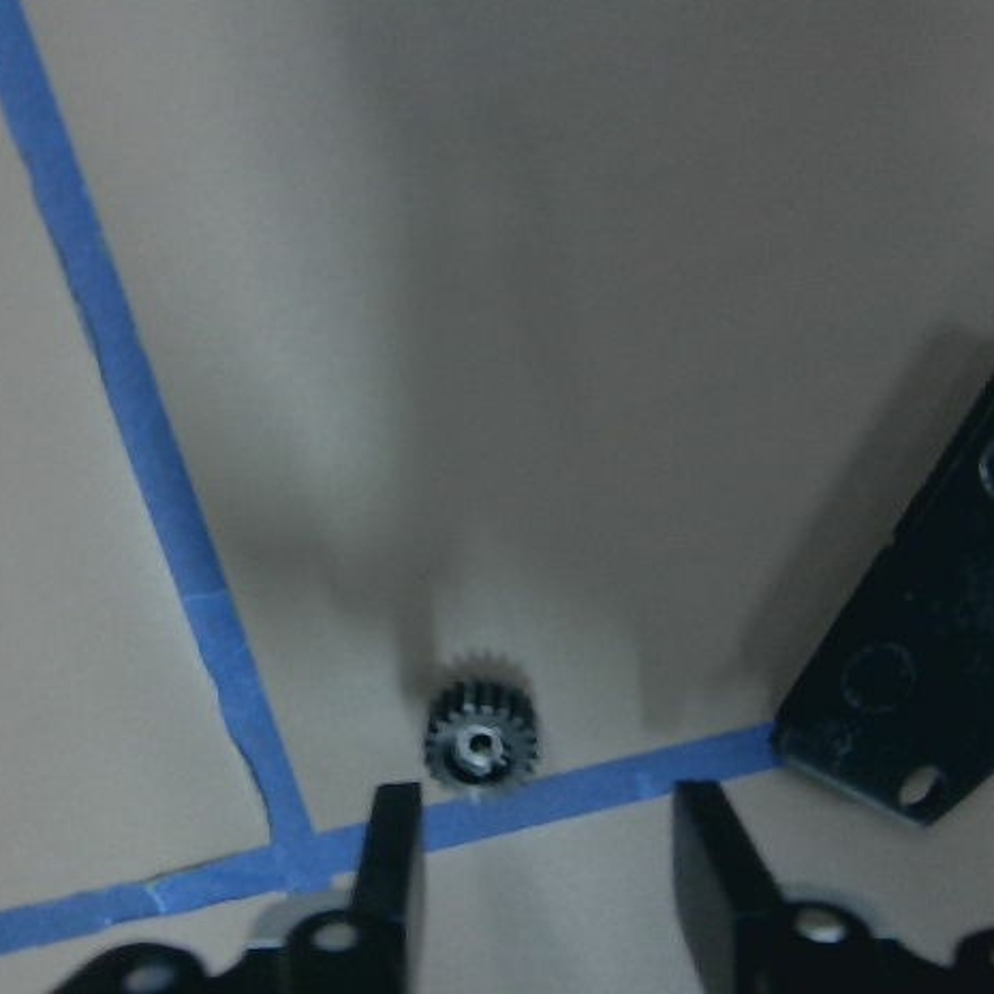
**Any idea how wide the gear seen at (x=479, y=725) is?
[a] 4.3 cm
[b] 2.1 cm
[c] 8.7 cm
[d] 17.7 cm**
b

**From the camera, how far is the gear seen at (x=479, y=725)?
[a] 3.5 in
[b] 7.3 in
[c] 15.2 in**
b

